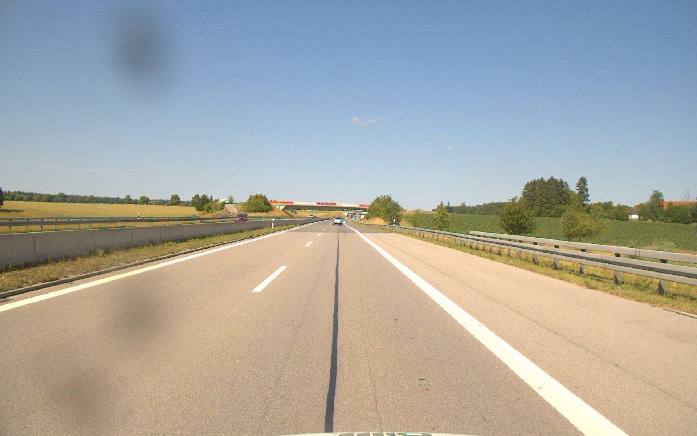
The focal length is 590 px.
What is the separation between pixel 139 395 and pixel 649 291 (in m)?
10.6

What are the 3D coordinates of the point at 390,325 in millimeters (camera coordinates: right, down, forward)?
(520, 1498, 8347)

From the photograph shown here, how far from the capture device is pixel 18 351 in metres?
6.45

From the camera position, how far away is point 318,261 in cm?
1938

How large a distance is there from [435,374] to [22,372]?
13.1 feet

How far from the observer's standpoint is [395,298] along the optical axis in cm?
1109

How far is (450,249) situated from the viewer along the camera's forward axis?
27.3 meters

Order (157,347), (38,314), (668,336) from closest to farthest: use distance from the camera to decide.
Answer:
(157,347) → (668,336) → (38,314)

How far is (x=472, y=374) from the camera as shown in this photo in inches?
228

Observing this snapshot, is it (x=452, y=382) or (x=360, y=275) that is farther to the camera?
(x=360, y=275)

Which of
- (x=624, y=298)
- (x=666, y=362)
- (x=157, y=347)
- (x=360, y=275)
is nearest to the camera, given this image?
(x=666, y=362)

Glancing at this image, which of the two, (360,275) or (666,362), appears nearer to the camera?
(666,362)

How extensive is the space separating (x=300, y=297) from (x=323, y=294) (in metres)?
0.57

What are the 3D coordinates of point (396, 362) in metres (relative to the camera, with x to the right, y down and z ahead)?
(0.44, 1.48, 6.16)

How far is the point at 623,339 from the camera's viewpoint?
755 cm

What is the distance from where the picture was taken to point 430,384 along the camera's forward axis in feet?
17.6

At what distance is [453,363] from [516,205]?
74176 mm

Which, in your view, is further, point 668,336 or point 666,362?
point 668,336

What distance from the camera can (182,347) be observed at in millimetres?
6770

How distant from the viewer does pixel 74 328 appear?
25.7ft

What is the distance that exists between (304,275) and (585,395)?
10.5m

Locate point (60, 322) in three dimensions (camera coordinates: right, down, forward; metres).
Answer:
(-4.08, 1.43, 8.16)

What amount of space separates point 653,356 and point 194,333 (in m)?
5.52
